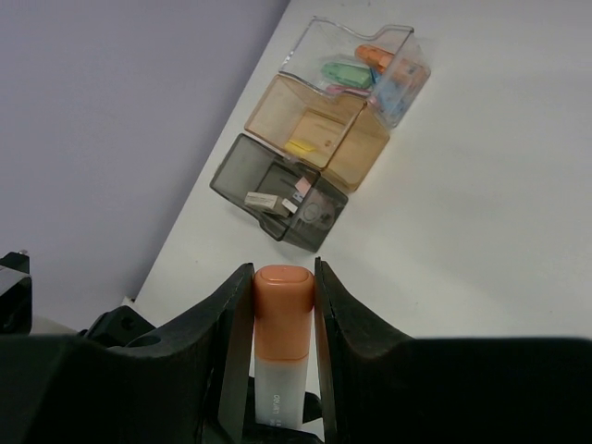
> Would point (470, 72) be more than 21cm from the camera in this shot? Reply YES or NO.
YES
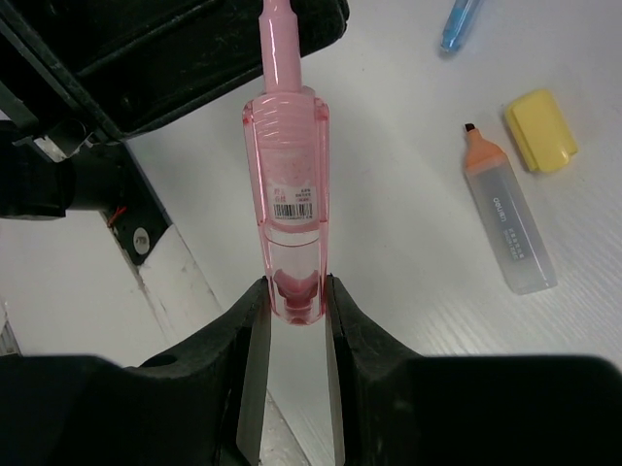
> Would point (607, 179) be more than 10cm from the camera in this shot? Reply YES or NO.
YES
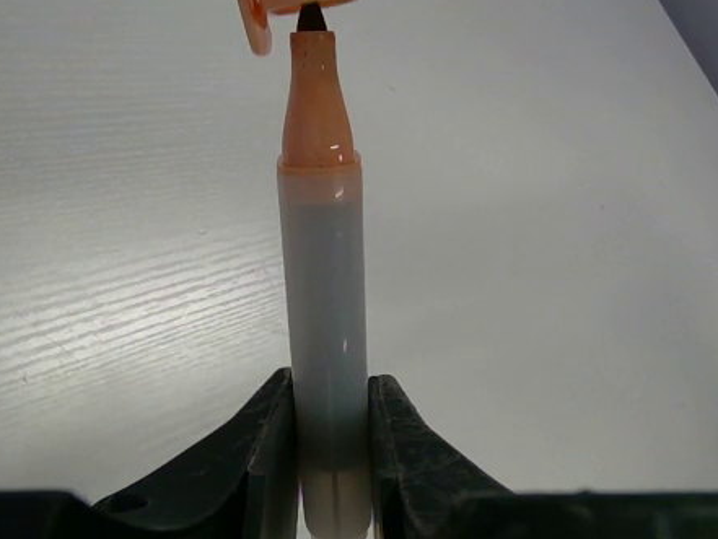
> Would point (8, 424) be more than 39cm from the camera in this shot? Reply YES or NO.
NO
